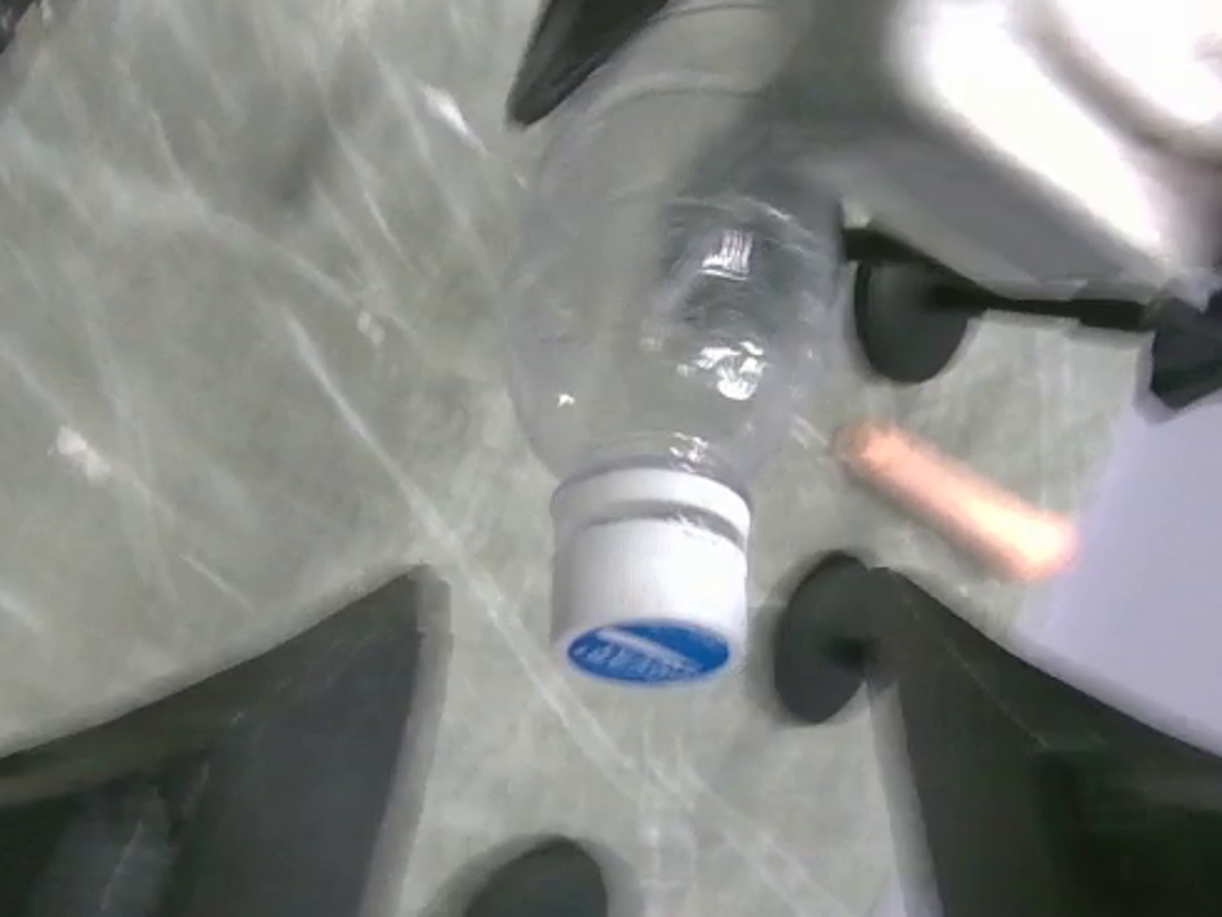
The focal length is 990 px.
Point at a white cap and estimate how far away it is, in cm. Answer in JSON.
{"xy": [648, 570], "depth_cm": 14.5}
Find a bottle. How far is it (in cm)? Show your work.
Location: (675, 283)
Edge pixels: (588, 674), (721, 92)
Apparent span = sqrt((721 - 588)^2 + (674 - 92)^2) = 597 px
True span ≈ 10.0 cm
Distance from the camera = focal length * true span / apparent span = 990 * 10.0 / 597 = 16.6 cm
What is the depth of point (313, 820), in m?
0.109
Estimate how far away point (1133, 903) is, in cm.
6.5
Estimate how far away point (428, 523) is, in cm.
40.9
